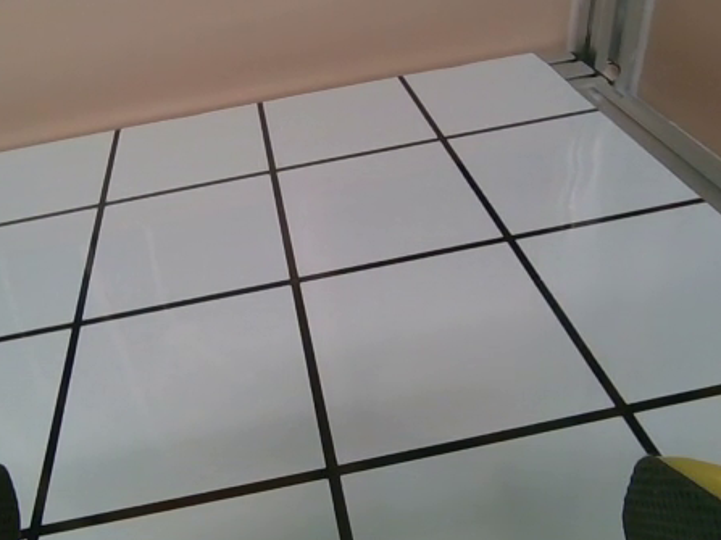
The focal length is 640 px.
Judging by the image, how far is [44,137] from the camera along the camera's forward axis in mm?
451

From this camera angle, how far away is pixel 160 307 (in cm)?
28.2

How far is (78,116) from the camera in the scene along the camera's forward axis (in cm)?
44.6

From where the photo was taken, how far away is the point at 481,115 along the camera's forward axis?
397 mm

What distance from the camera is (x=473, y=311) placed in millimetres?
265

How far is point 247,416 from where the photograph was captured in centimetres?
23.2

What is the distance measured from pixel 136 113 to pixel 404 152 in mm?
214

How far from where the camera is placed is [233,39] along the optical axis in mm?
443

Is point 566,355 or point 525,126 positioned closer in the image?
point 566,355

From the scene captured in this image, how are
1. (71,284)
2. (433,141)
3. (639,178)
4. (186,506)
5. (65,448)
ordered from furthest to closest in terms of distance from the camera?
(433,141) → (639,178) → (71,284) → (65,448) → (186,506)

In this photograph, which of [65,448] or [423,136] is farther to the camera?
[423,136]

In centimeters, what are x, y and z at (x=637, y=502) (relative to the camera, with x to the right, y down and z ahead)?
(3.9, 3.3, 9.4)

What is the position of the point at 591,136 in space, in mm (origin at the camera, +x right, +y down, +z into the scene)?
(128, -75, 366)

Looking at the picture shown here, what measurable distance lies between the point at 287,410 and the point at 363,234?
0.11 meters

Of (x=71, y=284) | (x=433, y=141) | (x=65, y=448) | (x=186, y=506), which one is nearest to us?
(x=186, y=506)

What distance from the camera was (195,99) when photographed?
46.0cm

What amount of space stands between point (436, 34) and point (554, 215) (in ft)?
0.71

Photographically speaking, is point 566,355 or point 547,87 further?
point 547,87

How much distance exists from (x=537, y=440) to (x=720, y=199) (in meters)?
0.17

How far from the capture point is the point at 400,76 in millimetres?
452

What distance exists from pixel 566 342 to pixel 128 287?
19.5cm

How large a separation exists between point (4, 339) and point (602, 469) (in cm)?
24.8

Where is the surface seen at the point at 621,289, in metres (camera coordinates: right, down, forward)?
(0.107, 0.008, 0.270)
